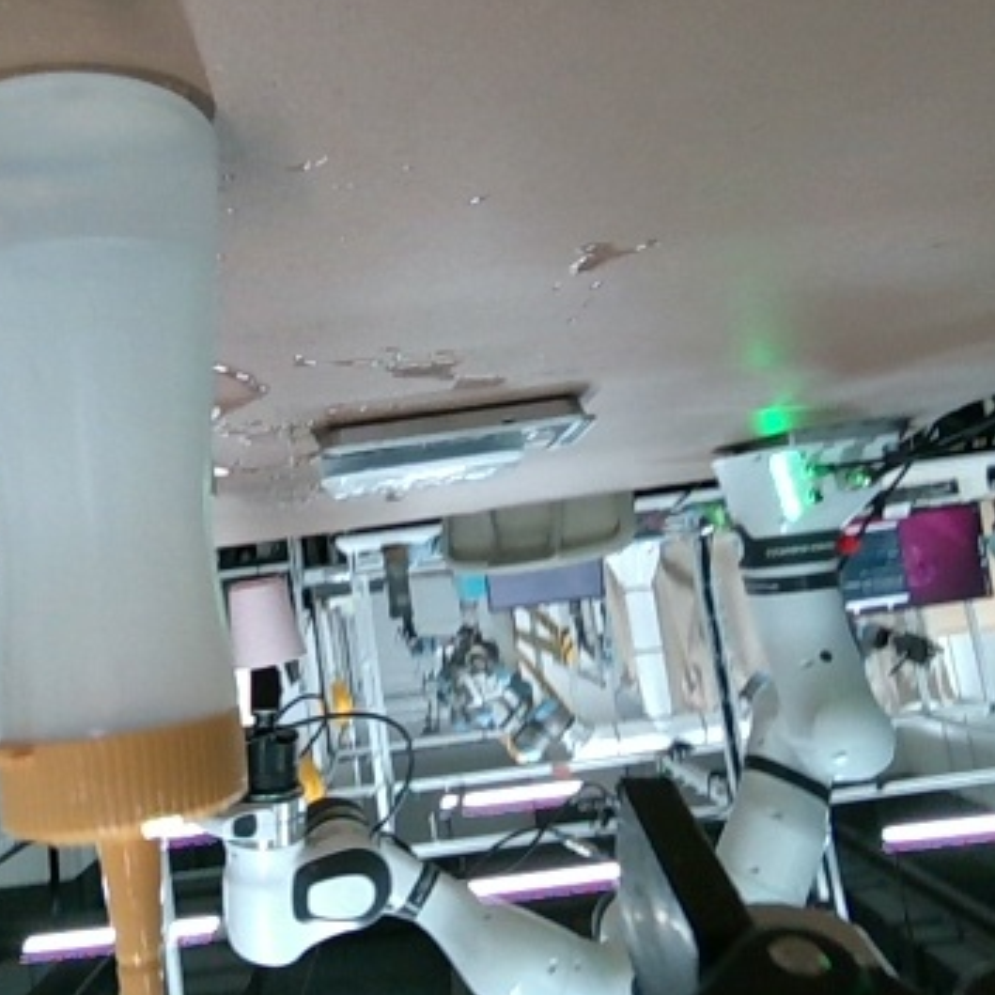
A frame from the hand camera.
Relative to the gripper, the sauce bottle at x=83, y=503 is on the left.
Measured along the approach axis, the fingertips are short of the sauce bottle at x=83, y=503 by 0.068 metres.
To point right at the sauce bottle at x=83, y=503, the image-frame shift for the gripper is up.
